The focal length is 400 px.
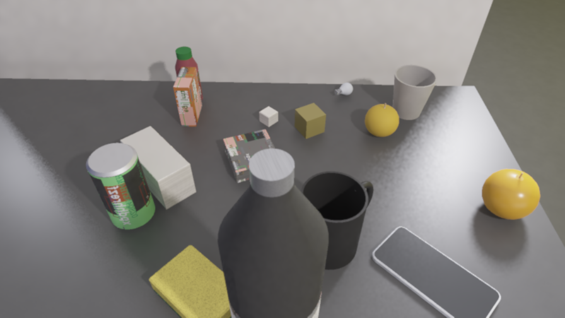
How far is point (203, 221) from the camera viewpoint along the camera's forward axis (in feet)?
2.022

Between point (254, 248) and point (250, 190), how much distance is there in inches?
1.67

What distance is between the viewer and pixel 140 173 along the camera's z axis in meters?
0.560

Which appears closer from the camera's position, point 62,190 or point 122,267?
point 122,267

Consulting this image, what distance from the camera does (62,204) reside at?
2.098 feet

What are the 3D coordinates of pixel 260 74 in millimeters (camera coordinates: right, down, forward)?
(-54, -205, 970)

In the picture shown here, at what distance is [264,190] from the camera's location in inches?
10.28

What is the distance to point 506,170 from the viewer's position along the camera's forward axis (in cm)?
60.6

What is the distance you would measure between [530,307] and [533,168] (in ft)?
4.342

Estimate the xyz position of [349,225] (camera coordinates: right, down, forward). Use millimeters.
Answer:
(81, 81, 491)

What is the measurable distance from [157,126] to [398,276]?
0.515m

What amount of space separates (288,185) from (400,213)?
1.350 ft

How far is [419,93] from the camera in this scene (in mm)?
741

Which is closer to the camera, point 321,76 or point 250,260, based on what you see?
point 250,260

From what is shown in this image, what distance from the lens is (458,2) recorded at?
0.836m

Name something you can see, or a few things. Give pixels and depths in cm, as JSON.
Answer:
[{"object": "cup", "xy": [410, 95], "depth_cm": 74.8}, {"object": "sponge", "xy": [192, 286], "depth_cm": 50.6}, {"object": "cube", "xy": [268, 116], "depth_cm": 76.2}, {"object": "block", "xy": [162, 167], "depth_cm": 60.6}]

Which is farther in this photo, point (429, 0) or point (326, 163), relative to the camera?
point (429, 0)

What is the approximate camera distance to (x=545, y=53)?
2289 mm
